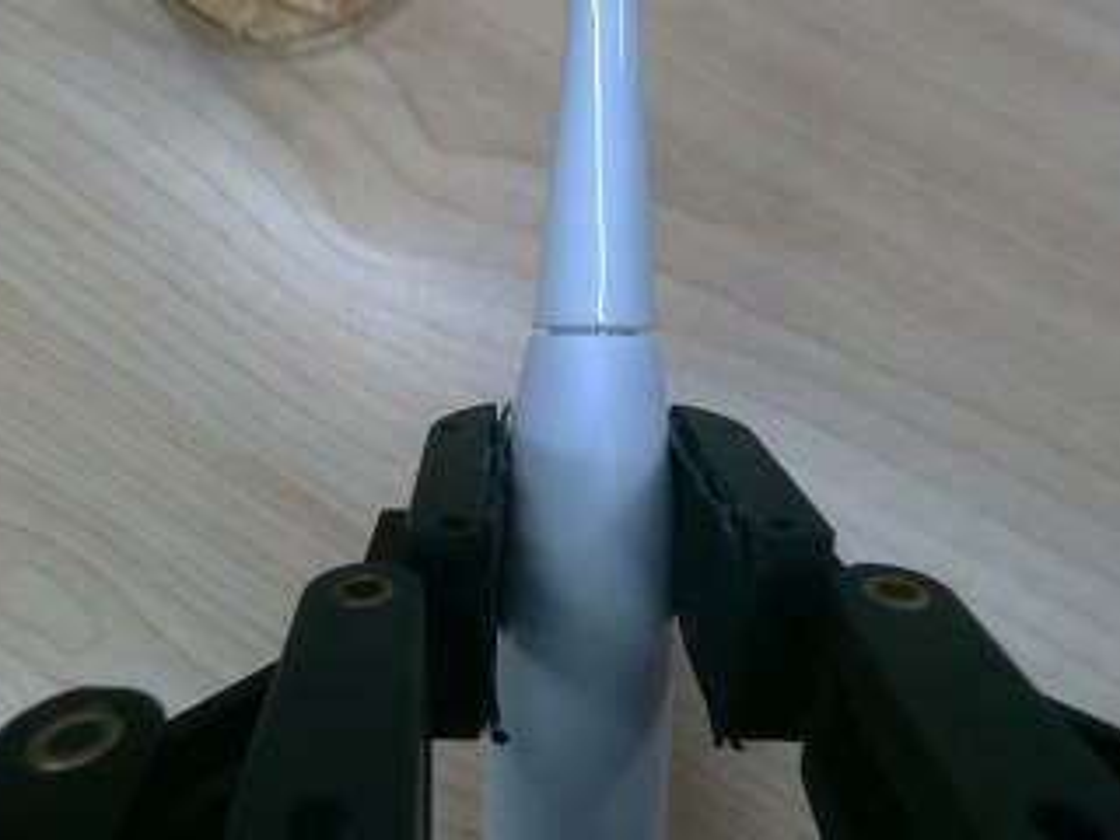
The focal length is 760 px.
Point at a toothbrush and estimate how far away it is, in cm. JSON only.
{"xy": [575, 771], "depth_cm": 9.2}
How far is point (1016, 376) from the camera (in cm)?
13.6
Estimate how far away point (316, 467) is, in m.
0.147
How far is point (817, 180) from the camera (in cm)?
14.6
